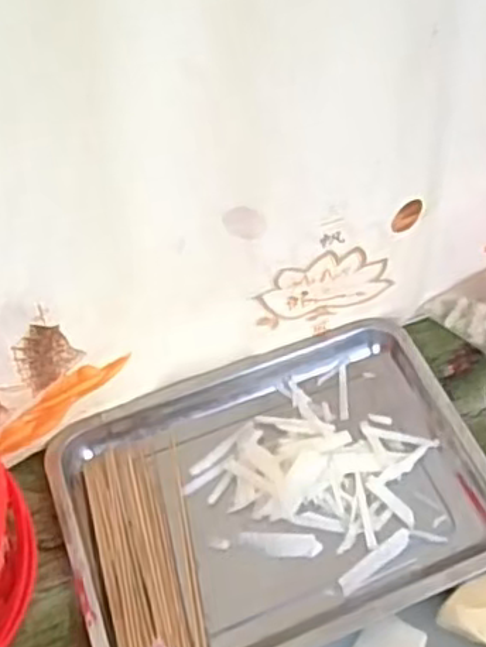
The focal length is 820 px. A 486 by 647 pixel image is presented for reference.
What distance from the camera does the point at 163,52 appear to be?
49.0cm

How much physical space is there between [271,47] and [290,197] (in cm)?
13.4

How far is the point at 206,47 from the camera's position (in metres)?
0.496

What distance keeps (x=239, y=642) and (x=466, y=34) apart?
1.621ft

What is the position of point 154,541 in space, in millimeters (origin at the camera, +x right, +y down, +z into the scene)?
(-73, 183, 701)

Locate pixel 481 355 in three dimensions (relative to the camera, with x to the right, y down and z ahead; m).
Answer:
(0.233, 0.031, 0.788)

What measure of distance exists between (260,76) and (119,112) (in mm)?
92

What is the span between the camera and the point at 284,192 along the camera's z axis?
1.990 feet

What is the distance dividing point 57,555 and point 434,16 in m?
0.521

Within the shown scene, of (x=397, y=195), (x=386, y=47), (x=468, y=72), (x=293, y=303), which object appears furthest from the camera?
(x=293, y=303)

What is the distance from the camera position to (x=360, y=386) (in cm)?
78.0

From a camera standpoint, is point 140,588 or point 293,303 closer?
point 140,588

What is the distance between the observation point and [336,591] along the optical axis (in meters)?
0.669

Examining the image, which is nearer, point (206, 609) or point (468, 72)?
point (468, 72)

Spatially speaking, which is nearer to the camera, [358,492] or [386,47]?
[386,47]

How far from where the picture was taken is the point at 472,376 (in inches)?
30.84

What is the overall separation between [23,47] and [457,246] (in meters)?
0.480

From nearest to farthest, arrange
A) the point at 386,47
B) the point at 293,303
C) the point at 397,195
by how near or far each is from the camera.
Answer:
the point at 386,47 < the point at 397,195 < the point at 293,303

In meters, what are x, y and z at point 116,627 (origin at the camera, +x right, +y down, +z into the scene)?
(-0.097, 0.235, 0.651)

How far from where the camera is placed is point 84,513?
0.718 m

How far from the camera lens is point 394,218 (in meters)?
0.670

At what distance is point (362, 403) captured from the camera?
2.524 feet

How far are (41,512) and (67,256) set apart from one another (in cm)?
25.5
